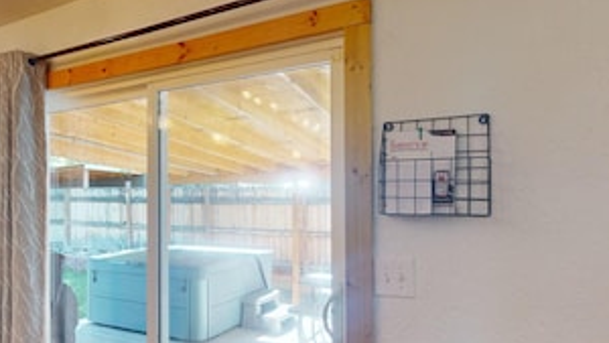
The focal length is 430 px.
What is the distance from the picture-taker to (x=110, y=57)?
199 cm

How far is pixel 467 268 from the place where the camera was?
142cm

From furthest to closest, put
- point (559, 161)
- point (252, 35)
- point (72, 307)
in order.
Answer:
point (72, 307) > point (252, 35) > point (559, 161)

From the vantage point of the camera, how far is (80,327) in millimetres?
2213

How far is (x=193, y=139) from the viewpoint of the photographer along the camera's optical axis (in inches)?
78.7

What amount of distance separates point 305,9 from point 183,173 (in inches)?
35.2

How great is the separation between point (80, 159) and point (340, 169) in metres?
1.53

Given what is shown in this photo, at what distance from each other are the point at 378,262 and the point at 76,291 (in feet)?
5.63

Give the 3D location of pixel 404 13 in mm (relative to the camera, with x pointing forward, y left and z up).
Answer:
(1538, -313, 520)

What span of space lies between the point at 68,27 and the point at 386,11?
1.62m

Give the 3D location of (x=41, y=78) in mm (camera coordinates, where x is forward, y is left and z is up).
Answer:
(2081, 1358, 471)

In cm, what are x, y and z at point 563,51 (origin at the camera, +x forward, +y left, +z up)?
(138, -72, 33)

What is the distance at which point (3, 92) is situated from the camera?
203 cm

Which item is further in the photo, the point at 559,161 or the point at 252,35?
the point at 252,35

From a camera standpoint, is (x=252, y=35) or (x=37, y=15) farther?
(x=37, y=15)

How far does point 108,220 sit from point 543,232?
1.93 metres

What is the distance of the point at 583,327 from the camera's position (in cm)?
130

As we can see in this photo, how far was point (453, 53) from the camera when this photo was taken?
4.86 feet

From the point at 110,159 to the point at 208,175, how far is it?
630 millimetres

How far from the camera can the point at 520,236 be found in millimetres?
1378

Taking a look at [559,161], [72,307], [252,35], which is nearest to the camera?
[559,161]

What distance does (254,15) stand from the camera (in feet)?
5.65

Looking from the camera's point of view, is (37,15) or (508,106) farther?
(37,15)
